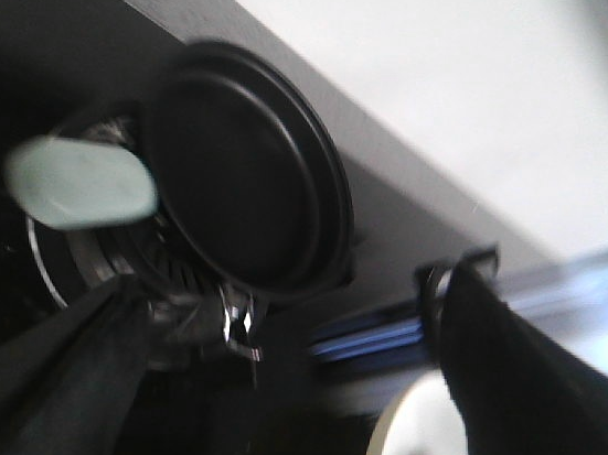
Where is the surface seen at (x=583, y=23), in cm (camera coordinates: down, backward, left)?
(-21.3, -55.5, -29.1)

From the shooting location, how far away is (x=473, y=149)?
2.518 ft

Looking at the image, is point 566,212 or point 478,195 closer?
point 478,195

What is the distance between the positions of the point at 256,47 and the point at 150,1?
0.124 metres

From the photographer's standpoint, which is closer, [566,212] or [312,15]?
[312,15]

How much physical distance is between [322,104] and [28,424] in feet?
1.789

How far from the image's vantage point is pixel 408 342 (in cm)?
54.4

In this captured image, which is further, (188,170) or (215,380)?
(215,380)

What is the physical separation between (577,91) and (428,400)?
0.461 meters

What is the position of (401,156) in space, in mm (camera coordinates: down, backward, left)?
(-93, -708, -128)

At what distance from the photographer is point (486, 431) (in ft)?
0.307

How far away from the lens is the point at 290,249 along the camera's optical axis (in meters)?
0.341

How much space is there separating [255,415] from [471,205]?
0.609 m

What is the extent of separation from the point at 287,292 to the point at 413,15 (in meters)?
0.356

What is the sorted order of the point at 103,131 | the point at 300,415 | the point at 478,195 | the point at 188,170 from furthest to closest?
the point at 478,195 > the point at 300,415 > the point at 103,131 > the point at 188,170

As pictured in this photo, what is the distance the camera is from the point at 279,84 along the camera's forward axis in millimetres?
344

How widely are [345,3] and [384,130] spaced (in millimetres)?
207

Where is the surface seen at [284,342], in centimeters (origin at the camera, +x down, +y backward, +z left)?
(8.5, -40.8, 1.5)

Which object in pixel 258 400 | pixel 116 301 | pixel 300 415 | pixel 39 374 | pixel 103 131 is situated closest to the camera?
pixel 39 374

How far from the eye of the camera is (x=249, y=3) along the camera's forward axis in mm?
514

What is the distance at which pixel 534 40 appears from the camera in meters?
0.574

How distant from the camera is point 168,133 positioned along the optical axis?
0.284 metres

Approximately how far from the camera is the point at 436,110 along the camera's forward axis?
682 millimetres
